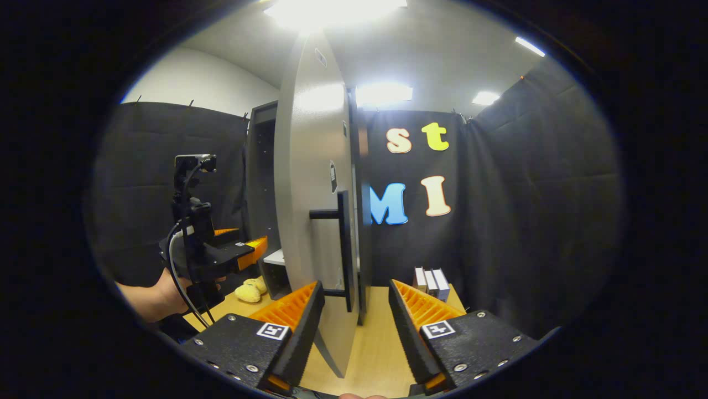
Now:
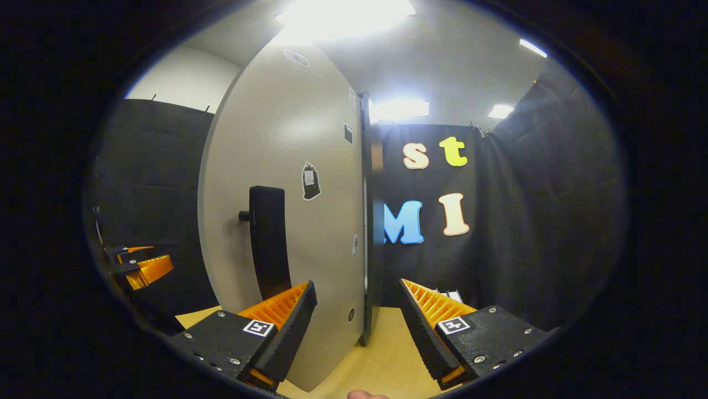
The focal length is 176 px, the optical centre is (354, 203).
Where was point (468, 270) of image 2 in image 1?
[451, 249]
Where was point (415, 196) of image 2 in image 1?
[399, 178]
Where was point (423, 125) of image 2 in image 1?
[406, 111]
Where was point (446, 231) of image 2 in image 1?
[428, 212]
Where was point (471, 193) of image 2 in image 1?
[452, 176]
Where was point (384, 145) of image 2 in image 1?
[369, 130]
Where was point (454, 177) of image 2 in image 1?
[436, 160]
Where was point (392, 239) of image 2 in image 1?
[378, 220]
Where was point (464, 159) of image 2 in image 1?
[446, 144]
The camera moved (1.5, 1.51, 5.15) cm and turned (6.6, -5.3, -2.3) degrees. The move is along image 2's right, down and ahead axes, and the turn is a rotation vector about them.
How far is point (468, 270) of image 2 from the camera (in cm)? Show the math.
Match in image 1: (451, 249)
Lens distortion: too large to triangulate
Estimated depth ~ 78.1 cm
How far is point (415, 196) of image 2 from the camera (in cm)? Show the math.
Match in image 1: (399, 178)
Lens distortion: small
With the camera's turn undone = (399, 178) rotated by (-6.6, 5.3, 2.3) degrees = (417, 200)
Shift in y = 200 - 196 = 4 px, too small to triangulate
Estimated depth ~ 104.6 cm
